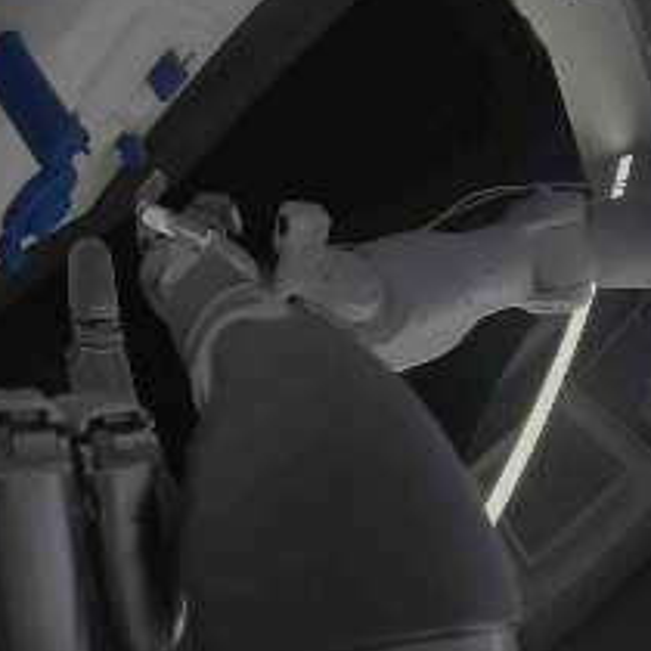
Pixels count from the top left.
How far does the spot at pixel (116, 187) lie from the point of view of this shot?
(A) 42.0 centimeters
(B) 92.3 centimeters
A

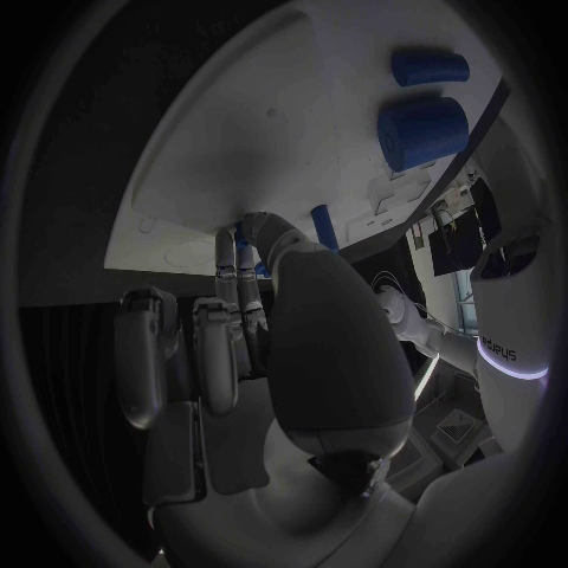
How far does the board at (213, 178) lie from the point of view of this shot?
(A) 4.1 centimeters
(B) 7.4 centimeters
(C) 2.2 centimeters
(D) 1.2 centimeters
B

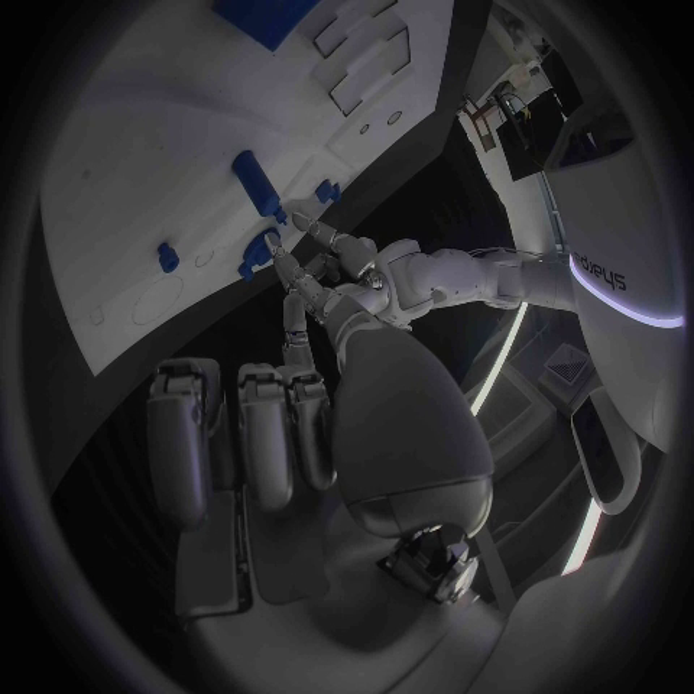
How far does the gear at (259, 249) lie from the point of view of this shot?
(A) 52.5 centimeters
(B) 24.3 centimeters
B

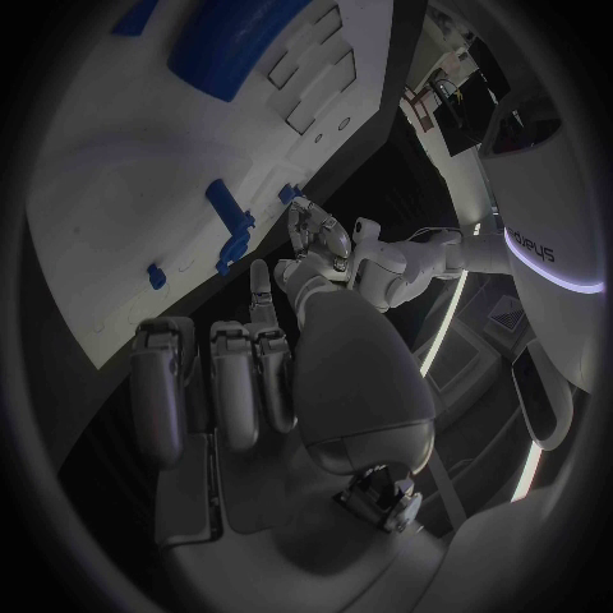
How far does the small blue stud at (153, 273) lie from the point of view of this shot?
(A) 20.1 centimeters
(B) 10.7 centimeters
B

